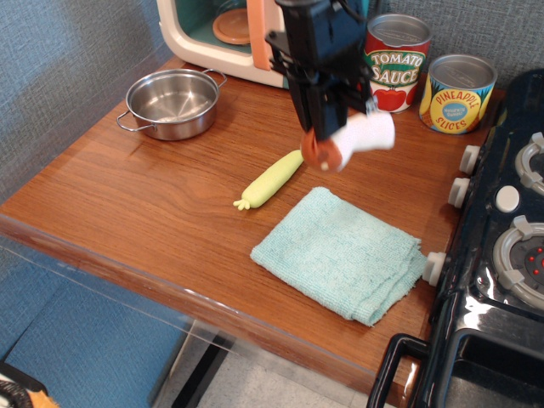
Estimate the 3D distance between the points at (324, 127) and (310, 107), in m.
0.023
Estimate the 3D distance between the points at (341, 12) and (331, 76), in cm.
4.0
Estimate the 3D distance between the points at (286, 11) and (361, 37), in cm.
5.6
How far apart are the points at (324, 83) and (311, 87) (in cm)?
1.0
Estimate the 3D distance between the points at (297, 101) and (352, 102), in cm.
5.1
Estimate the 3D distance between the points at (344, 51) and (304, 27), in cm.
3.5
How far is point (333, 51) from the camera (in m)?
0.337
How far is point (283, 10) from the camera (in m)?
0.328
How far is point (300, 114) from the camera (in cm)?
38.3
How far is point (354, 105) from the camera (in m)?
0.337
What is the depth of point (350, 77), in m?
0.319
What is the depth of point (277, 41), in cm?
36.8
